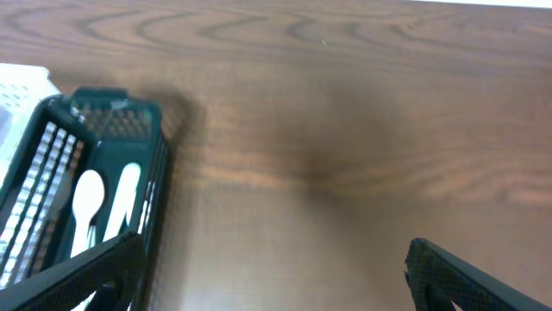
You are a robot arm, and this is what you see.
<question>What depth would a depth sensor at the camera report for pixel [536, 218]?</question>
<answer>around 34.0 cm</answer>
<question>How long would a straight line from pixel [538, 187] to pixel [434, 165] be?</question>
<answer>around 13.3 cm</answer>
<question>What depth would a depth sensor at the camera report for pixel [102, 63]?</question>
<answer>around 41.6 cm</answer>
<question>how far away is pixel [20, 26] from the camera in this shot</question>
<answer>around 43.9 cm</answer>
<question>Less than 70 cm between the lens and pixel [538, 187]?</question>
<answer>yes</answer>
